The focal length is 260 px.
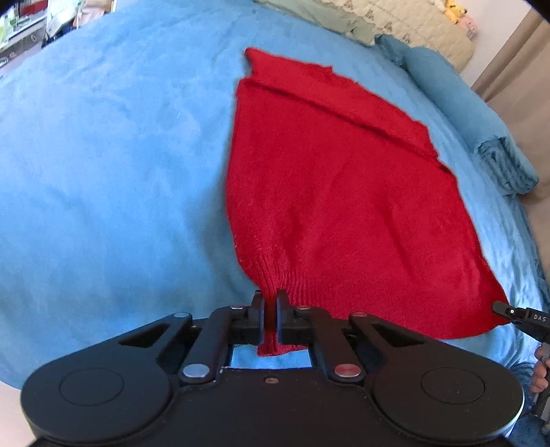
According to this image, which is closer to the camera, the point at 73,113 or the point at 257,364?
the point at 257,364

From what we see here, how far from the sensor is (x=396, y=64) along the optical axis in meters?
1.008

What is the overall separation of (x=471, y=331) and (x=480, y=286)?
0.095m

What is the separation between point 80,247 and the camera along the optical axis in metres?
0.141

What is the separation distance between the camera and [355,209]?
25.8 centimetres

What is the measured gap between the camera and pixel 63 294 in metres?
0.122

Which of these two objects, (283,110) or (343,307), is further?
(283,110)

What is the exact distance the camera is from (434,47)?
1135mm

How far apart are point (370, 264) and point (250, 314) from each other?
0.158m

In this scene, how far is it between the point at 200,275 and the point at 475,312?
35.2 cm

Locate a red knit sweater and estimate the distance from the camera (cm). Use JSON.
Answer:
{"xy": [329, 192], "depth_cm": 25.5}

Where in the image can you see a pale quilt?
(412, 24)

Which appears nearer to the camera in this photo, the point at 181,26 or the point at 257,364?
the point at 257,364

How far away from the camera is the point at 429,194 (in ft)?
1.151

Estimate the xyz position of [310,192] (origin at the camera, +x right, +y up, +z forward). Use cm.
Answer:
(3.8, 4.4, 24.4)

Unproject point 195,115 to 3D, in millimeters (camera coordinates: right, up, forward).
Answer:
(-83, 133, 246)

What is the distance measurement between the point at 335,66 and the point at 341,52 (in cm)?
24.8

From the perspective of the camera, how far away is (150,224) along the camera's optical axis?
17.1 cm

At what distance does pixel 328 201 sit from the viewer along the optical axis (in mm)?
248

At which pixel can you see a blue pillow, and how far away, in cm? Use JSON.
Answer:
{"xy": [474, 113], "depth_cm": 62.7}

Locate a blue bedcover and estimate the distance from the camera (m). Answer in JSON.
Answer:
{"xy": [102, 171], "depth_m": 0.174}
